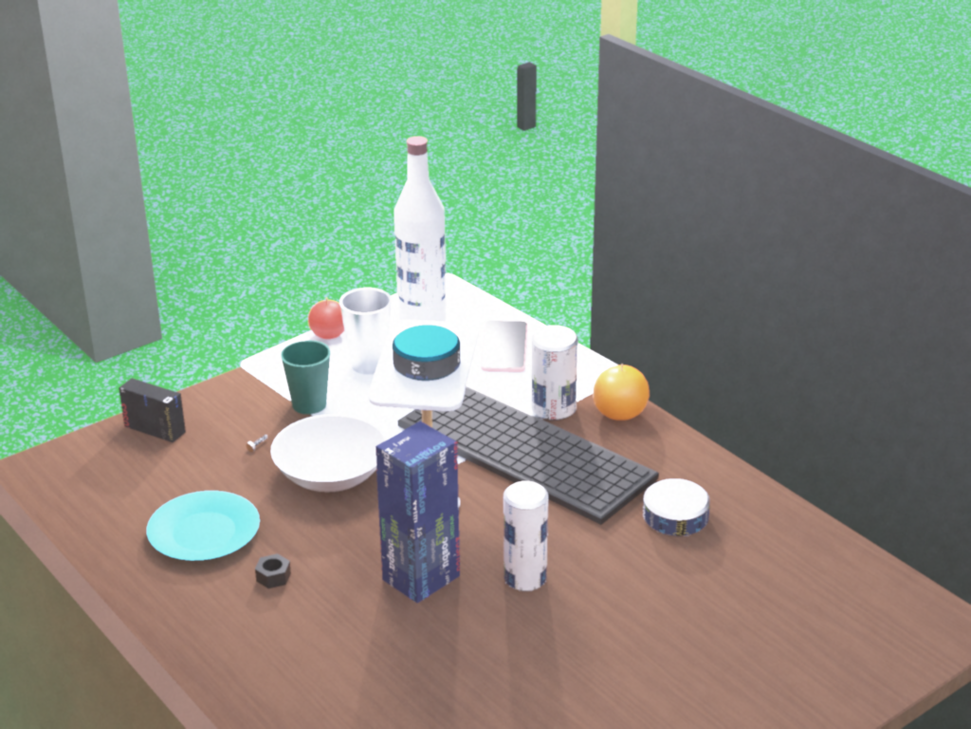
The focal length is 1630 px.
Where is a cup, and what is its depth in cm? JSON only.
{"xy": [366, 327], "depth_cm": 236.5}
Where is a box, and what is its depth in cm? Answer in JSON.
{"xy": [418, 511], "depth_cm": 191.4}
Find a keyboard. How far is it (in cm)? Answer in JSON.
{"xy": [540, 456], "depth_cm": 221.2}
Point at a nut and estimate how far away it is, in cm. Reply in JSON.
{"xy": [272, 570], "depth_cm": 203.7}
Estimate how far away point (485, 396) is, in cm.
233.8
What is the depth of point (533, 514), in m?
1.934
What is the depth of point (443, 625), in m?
1.950
